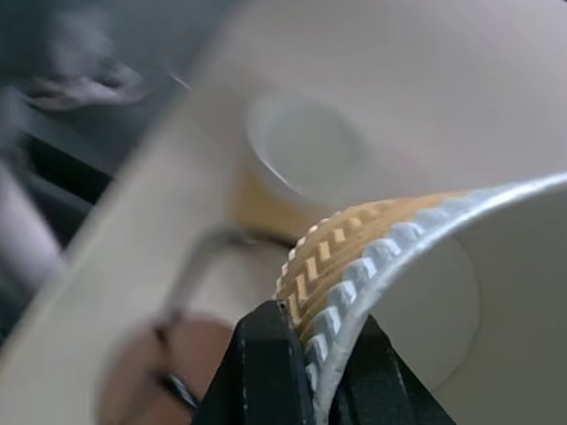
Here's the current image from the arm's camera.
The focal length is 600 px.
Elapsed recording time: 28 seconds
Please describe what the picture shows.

A dark gripper holds the rim of a tilted, ridged cup close to the camera, while another cup and a brown round object appear blurred on a pale surface behind it.

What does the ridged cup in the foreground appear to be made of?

Paper or cardboard

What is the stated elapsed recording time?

The stated elapsed recording time is 28 seconds.

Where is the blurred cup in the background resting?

The blurred cup is resting on the pale surface.

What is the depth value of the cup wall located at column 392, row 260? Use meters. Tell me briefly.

The cup wall located at column 392, row 260 sits 0.071 meters from the camera.

